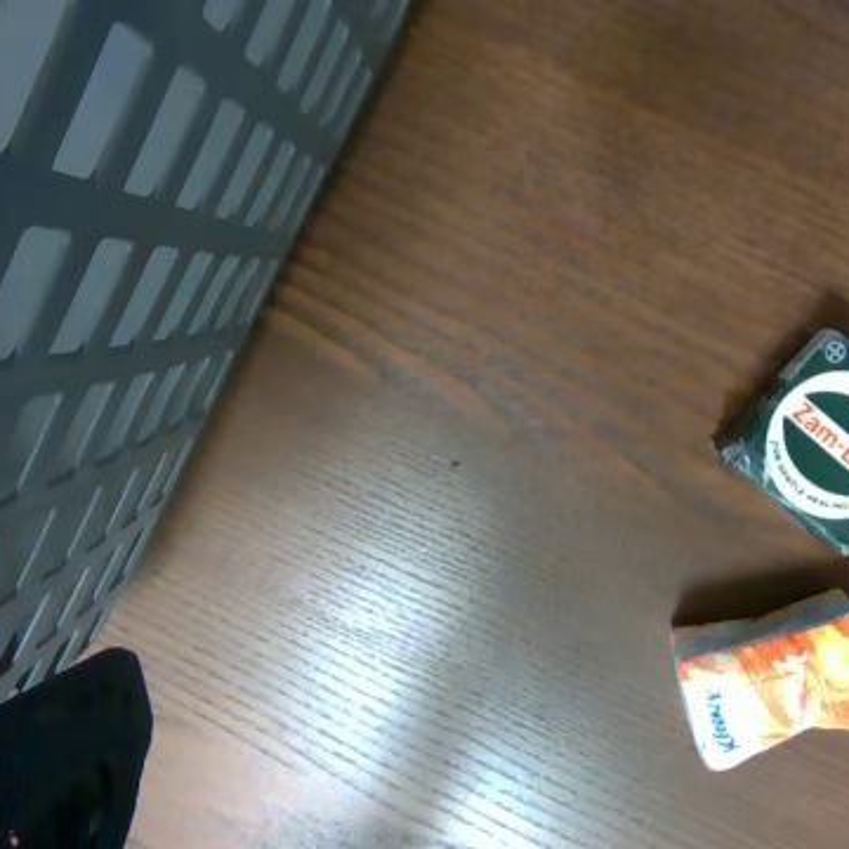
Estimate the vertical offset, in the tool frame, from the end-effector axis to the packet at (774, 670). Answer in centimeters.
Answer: 13.8 down
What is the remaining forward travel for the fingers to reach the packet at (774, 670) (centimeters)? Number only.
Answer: 14.8
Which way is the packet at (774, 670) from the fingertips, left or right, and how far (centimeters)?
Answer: 10.0 right
